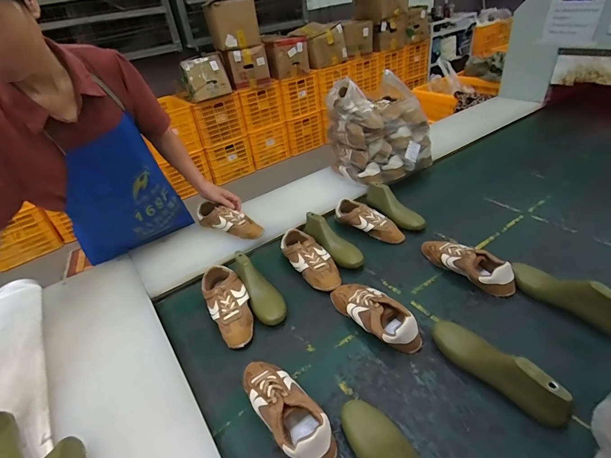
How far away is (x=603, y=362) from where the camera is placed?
0.681 m

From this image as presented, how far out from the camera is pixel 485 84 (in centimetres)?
235.4

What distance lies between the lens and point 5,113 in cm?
72.4

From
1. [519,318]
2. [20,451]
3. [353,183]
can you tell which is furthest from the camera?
[353,183]

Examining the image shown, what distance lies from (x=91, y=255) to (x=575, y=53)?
2273 millimetres

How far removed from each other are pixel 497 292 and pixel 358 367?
15.34 inches

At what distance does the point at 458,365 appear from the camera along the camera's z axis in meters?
0.686

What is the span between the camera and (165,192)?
105.4 cm

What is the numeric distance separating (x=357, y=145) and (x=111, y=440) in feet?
3.402

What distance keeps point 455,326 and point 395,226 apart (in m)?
0.404

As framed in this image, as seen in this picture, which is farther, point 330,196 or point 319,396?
point 330,196

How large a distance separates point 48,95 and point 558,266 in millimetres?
1350

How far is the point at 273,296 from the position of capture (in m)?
0.869

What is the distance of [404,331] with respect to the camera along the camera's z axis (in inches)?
27.94

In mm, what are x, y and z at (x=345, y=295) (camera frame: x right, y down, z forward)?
(99, 164, 859)

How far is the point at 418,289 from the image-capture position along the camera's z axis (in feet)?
2.890

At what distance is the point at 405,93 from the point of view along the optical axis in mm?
1231

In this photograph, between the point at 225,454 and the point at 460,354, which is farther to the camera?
the point at 460,354

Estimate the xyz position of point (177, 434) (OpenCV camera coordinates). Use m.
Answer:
(-0.226, 0.363, 0.609)

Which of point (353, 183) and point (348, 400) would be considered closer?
point (348, 400)

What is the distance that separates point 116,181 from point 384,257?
2.545 feet

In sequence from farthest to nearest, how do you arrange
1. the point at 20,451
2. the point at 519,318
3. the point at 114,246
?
the point at 114,246, the point at 519,318, the point at 20,451

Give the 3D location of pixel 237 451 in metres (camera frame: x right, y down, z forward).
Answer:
(-0.122, 0.399, 0.620)
